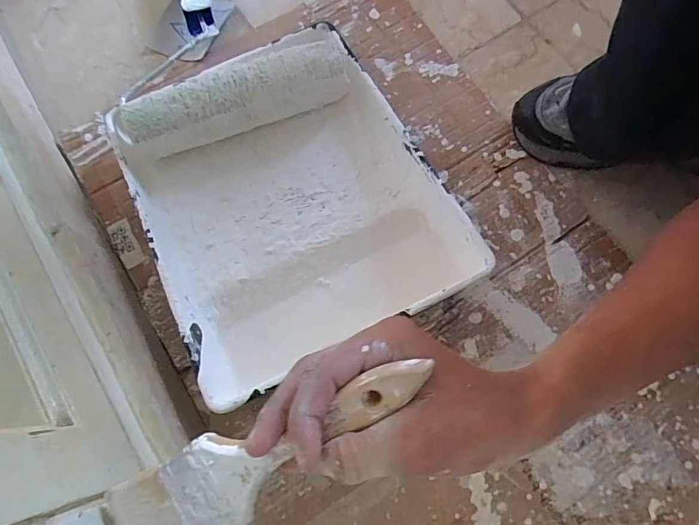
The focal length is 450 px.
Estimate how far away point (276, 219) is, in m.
0.42
